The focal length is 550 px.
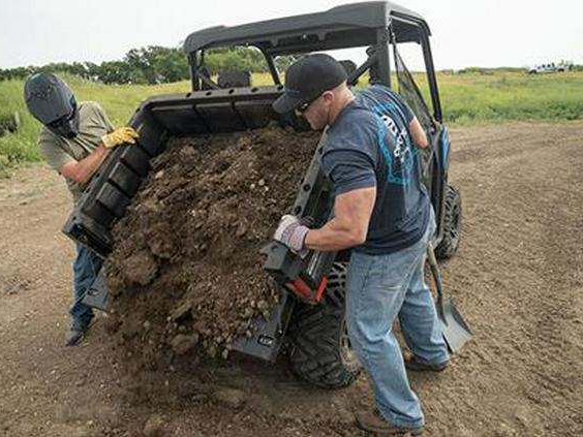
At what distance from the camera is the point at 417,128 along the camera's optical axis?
9.13 feet

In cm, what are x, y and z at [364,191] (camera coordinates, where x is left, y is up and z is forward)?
(-29, 11, 216)

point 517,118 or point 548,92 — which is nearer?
point 517,118

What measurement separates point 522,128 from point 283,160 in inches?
494

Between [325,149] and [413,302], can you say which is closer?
[325,149]

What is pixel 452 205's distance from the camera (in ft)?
15.3

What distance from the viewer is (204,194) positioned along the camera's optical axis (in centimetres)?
302

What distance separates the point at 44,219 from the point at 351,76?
16.8 feet

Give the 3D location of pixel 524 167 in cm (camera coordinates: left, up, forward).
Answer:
(-354, 77, 838)

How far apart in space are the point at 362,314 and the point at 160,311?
1.04m

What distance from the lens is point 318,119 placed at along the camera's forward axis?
2.38 m

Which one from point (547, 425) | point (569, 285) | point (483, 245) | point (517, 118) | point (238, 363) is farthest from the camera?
point (517, 118)

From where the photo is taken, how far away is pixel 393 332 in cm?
371

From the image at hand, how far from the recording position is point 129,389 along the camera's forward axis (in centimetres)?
303

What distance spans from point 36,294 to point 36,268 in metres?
0.69

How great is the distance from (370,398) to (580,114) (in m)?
16.3

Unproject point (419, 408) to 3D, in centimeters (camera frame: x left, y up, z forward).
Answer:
(-62, -92, 268)

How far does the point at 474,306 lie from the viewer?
3.94 meters

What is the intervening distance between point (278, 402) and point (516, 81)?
35.1m

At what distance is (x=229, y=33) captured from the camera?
390 cm

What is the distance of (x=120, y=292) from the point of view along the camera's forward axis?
2.93 m

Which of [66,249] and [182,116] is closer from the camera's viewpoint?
[182,116]

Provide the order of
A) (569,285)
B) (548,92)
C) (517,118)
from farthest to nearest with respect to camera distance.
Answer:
(548,92), (517,118), (569,285)
